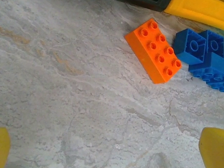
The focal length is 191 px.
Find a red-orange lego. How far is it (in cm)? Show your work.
Position in the image: (153, 50)
Opposite edges: (138, 27), (171, 78)
Size in the image = √((171 − 138)² + (78 − 27)²) = 61 px
True size ≈ 6.2 cm
Distance from the camera = focal length × true size / size in the image = 191 × 6.2 / 61 = 19.4 cm
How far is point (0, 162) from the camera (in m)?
0.087
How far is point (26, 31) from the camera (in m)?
0.165
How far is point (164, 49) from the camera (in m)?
0.202
